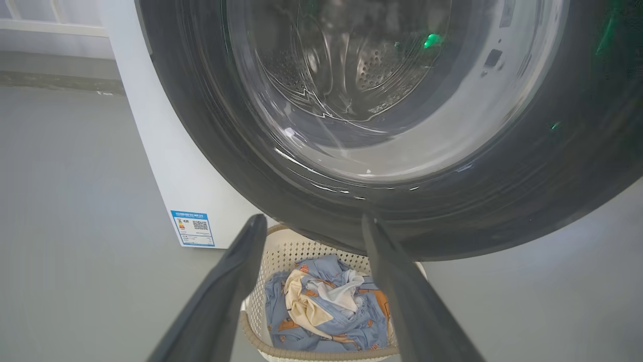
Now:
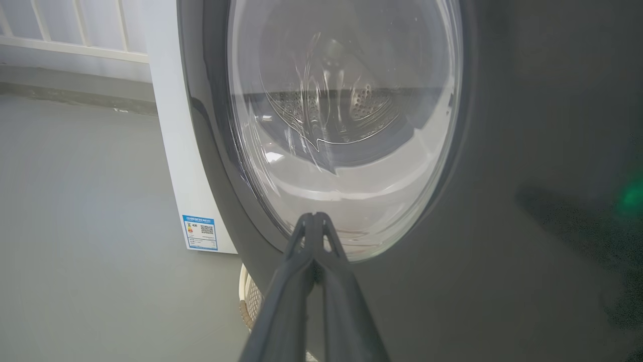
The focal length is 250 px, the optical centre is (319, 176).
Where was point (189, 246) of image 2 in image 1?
[182, 243]
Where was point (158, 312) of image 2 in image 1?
[151, 320]
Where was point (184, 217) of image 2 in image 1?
[172, 213]
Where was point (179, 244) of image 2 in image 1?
[172, 241]
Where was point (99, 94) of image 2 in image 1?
[79, 76]
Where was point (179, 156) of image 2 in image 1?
[157, 143]
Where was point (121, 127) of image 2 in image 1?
[106, 112]
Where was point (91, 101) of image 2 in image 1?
[72, 84]
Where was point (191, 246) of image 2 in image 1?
[184, 243]
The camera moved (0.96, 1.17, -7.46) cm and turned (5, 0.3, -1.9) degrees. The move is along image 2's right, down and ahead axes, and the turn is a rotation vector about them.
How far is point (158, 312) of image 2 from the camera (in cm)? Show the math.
Same point in image 1: (151, 320)
Lens distortion: small
Corrected for the turn = (151, 320) rotated by (-5, -0.3, 1.9) degrees = (134, 345)
Parallax in y = 345 - 312 = 33 px
Pixels from centre = 345 - 176 = 169 px
Depth = (focal length * move down - pixels from centre * move ahead) / parallax = (250 * 1.17 - 169 * (-7.46)) / 33 = (292.5 - (-1260.74)) / 33 = 1553.24 / 33 = 47.1 cm
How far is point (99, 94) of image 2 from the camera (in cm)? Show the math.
Same point in image 1: (79, 76)
Lens distortion: too large to triangulate
Depth by eye ≈ 106.3 cm
